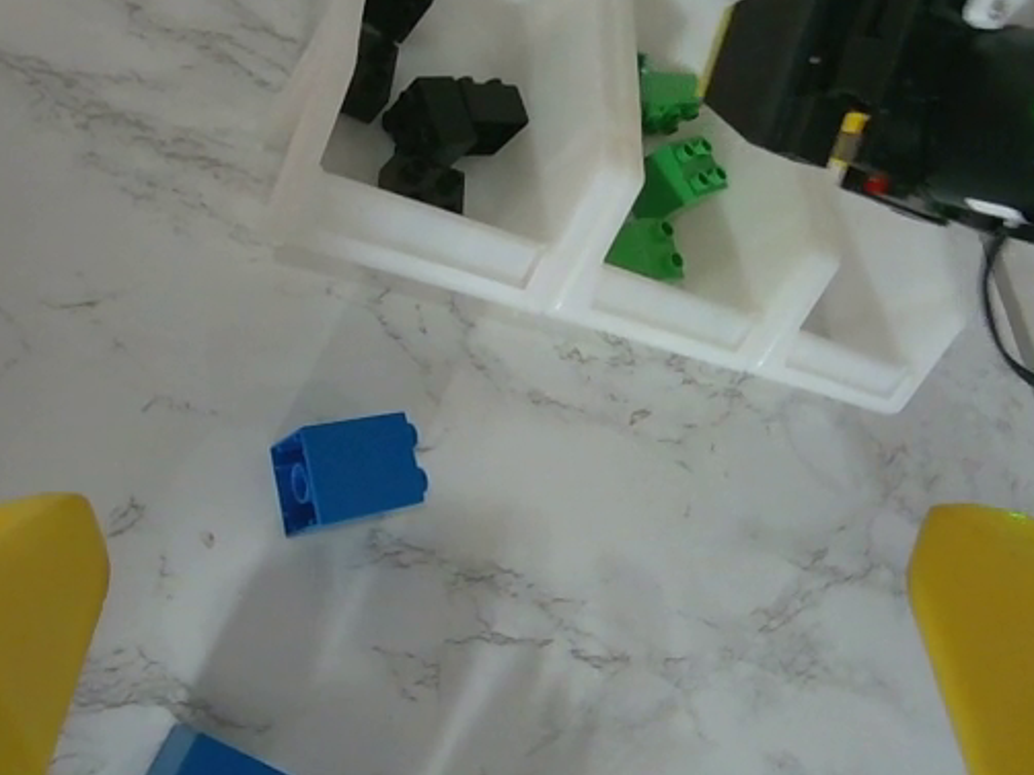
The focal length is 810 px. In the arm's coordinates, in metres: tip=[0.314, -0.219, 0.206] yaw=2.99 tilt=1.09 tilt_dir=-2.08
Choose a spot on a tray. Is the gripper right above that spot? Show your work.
Tray: at (461, 264)
Spot straight below the gripper: (147, 625)
Error right in the picture ≈ 0.082 m
Error up in the picture ≈ 0.132 m
Picture right, in the arm's axes = (cos(yaw), sin(yaw)) = (cos(2.99), sin(2.99)) = (-0.989, 0.151)
Picture up, in the arm's axes = (-sin(yaw), cos(yaw)) = (-0.151, -0.989)
Move = error right × picture right + error up × picture up = 0.082 × (-0.989, 0.151) + 0.132 × (-0.151, -0.989) = (-0.101, -0.118) m
Goal = tip + move = (0.314, -0.219) + (-0.101, -0.118) = (0.213, -0.337) m
Length of the move = √((-0.101)² + (-0.118)²) = 0.155 m
Lined up (within 0.02 m)? 0.155 ≥ 0.02, so no
